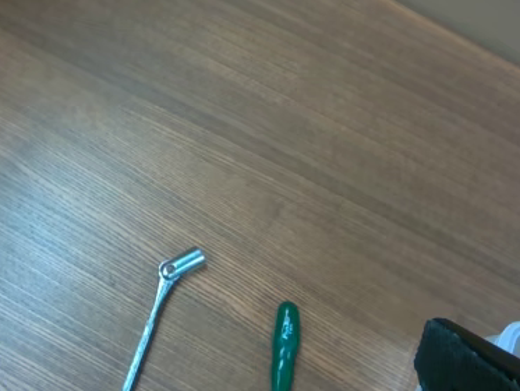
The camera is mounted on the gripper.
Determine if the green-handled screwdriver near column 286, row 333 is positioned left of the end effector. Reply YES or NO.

NO.

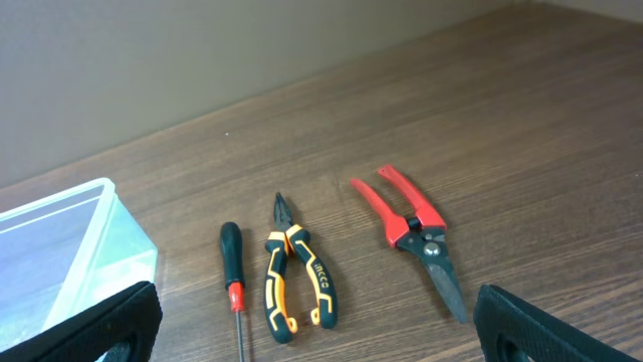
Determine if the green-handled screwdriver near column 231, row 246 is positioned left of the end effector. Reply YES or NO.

YES.

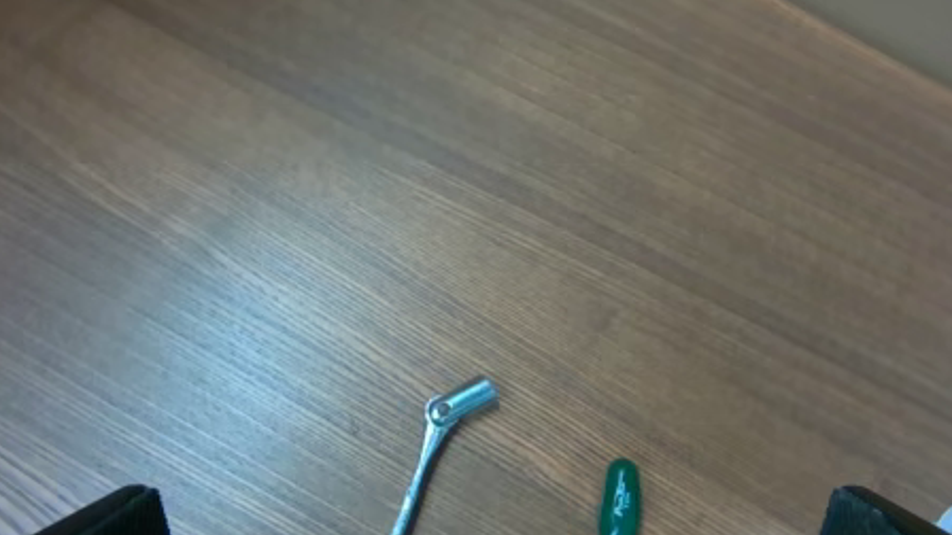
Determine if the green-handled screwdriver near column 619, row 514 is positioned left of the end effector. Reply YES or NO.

NO.

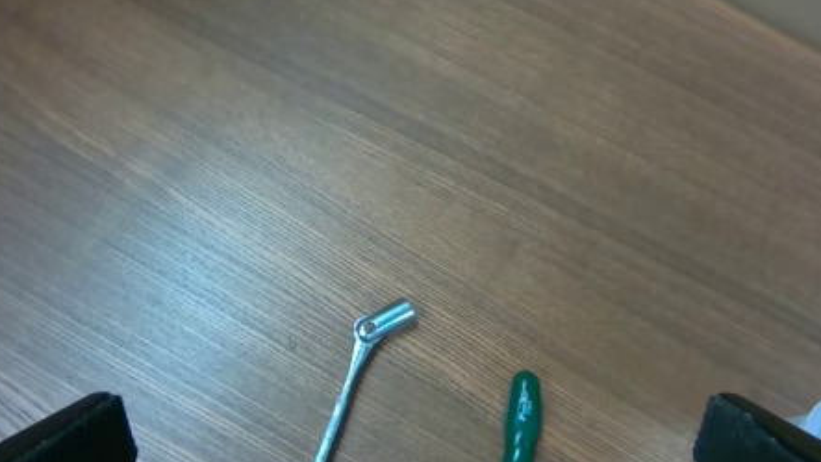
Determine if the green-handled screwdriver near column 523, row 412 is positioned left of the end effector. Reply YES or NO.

NO.

